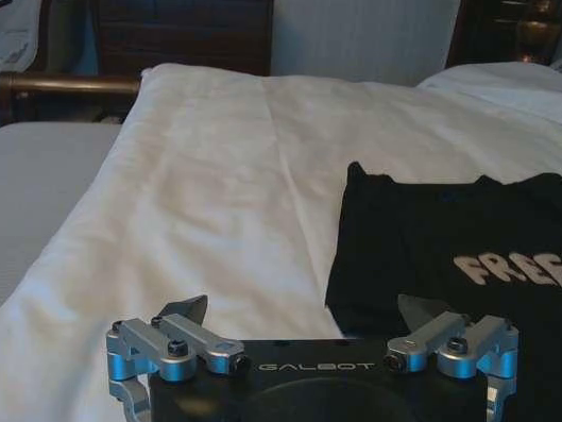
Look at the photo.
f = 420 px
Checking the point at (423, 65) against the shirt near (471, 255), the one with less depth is the shirt near (471, 255).
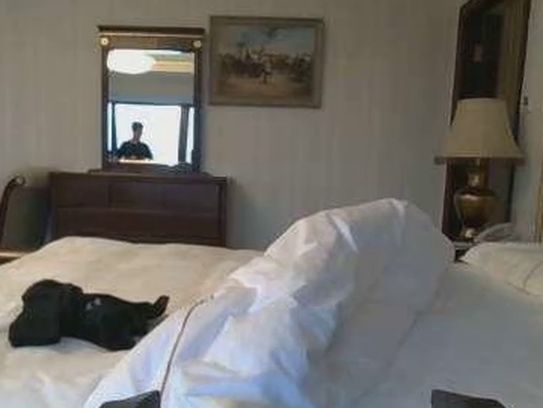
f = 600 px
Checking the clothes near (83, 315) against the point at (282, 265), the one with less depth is the point at (282, 265).
